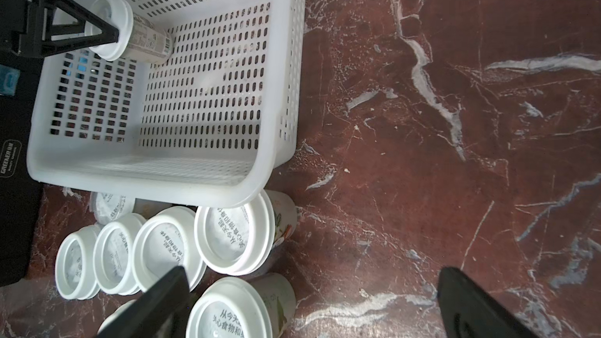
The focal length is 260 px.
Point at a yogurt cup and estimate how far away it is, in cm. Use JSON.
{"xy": [238, 235], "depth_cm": 21.8}
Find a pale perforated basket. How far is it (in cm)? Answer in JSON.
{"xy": [181, 131], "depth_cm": 35.1}
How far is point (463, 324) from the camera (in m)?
0.082
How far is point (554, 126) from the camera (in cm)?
19.4
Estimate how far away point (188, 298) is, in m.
0.095
